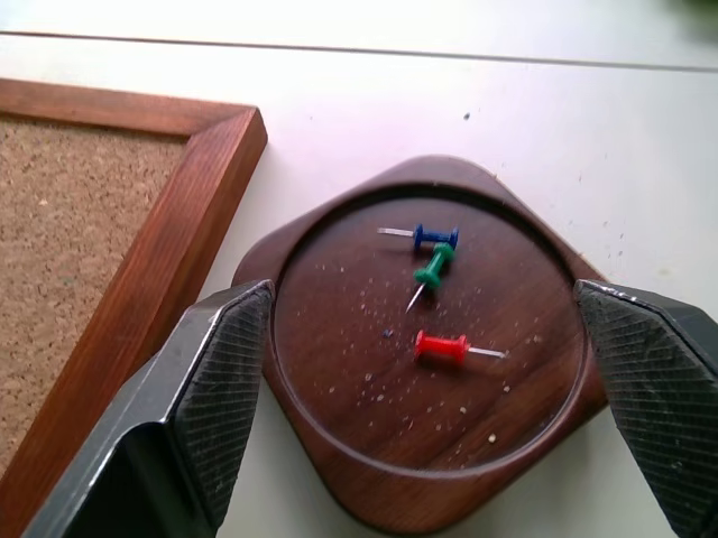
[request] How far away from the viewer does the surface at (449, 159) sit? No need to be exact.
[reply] 15cm.
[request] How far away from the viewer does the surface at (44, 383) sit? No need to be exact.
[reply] 12cm.
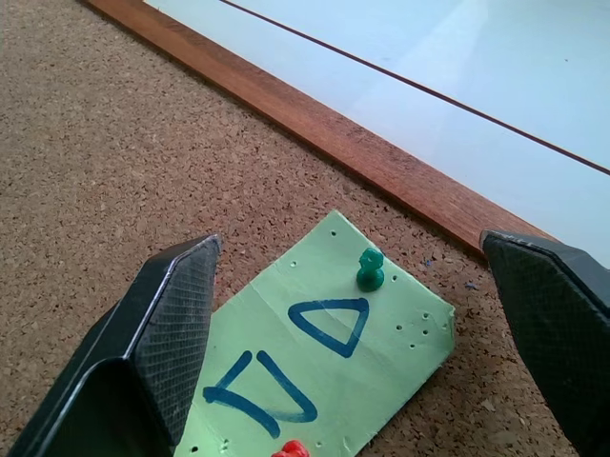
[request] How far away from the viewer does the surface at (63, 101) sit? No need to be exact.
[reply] 16cm.
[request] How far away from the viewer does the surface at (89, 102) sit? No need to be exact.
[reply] 16cm.
